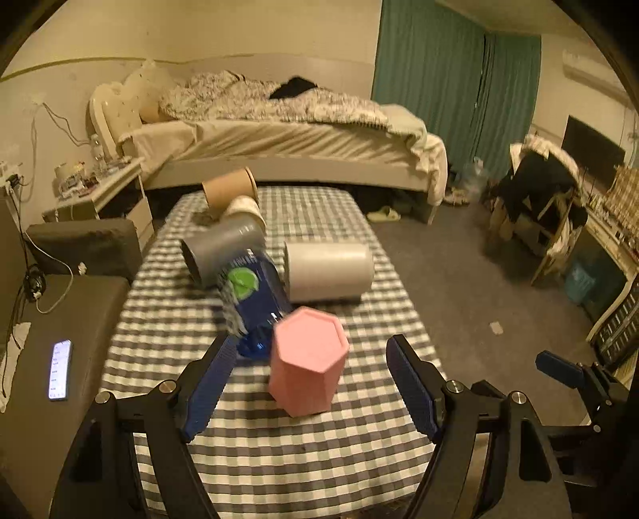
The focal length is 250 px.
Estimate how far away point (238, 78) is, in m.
1.43
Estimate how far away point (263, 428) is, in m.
0.19
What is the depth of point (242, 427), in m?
0.19
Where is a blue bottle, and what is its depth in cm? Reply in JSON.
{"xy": [256, 299], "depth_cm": 22.1}
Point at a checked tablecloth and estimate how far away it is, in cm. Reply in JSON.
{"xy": [279, 459], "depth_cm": 16.8}
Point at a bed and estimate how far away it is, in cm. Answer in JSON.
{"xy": [279, 135], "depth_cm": 110.4}
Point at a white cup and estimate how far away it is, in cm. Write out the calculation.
Location: (327, 271)
Opposite edges: (329, 241), (330, 301)
Size in pixels = √((330 - 329)² + (301 - 241)²) = 60 px
Actual size ≈ 7.0 cm
Distance from the camera = focal length × actual size / size in pixels = 250 × 7.0 / 60 = 29.2 cm
